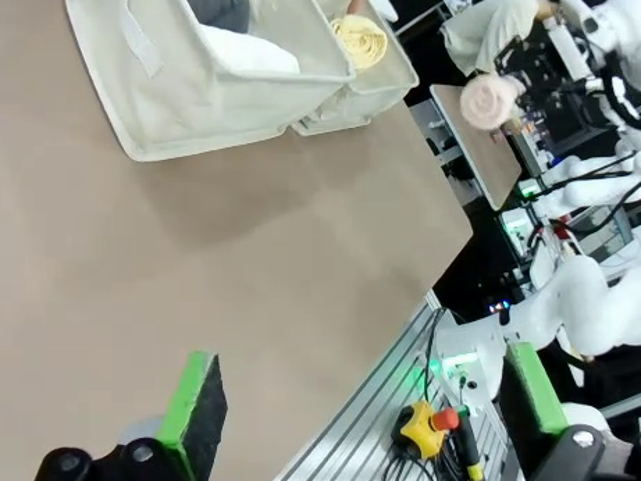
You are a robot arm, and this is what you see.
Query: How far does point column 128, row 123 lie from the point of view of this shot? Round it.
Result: 44 cm
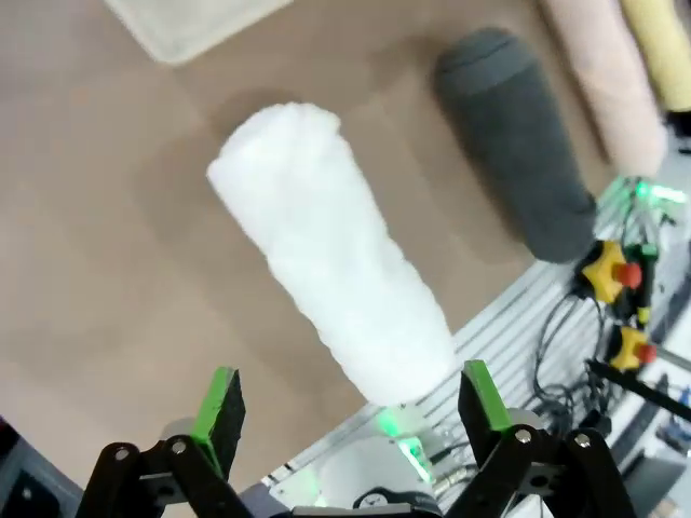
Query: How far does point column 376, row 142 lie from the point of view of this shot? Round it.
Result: 29 cm
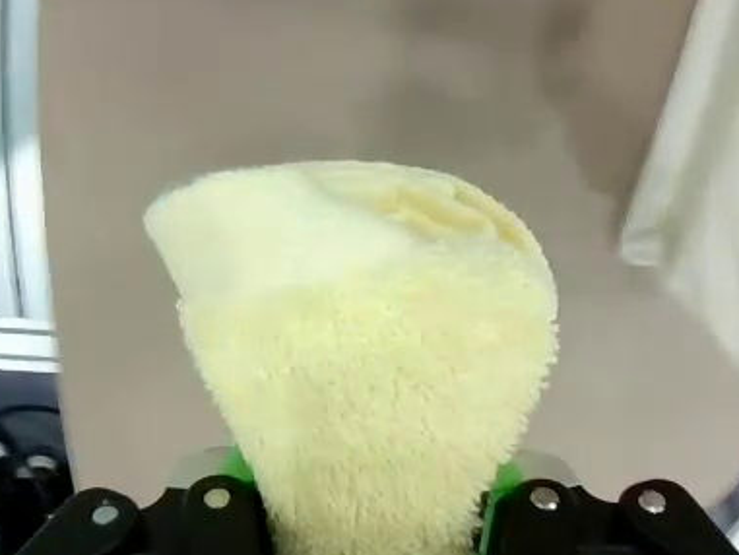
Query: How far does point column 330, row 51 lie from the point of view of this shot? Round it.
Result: 31 cm
